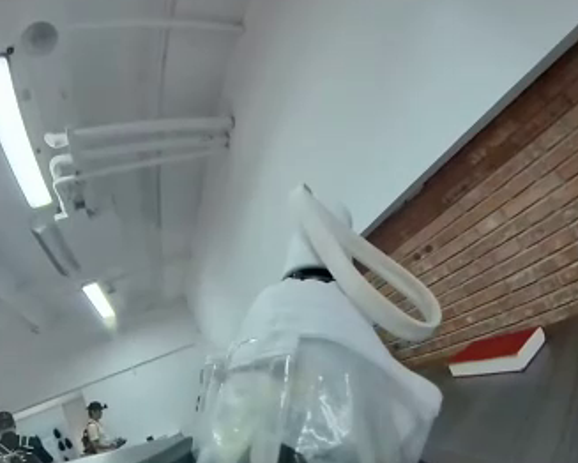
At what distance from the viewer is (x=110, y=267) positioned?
2884 millimetres

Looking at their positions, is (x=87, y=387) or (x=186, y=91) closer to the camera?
(x=186, y=91)

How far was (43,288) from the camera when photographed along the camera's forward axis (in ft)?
10.069

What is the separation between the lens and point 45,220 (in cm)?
187.1

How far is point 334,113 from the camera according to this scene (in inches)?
52.90

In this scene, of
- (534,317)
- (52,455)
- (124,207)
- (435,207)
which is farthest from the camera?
(52,455)

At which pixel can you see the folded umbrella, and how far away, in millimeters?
(306, 442), 57 millimeters

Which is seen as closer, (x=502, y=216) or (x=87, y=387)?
(x=502, y=216)

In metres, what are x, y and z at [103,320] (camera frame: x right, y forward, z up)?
(-3.477, 4.170, -1.471)

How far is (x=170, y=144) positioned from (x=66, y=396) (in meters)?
4.612

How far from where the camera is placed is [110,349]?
395.4cm

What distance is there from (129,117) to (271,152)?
4.662ft

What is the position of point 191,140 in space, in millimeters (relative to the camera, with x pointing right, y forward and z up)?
(-777, 2171, 767)

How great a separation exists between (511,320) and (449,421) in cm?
64.0

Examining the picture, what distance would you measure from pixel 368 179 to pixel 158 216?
2.687m

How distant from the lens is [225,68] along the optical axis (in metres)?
2.152

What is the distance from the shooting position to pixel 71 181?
173.0 cm

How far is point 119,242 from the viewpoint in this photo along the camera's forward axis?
266.0 cm
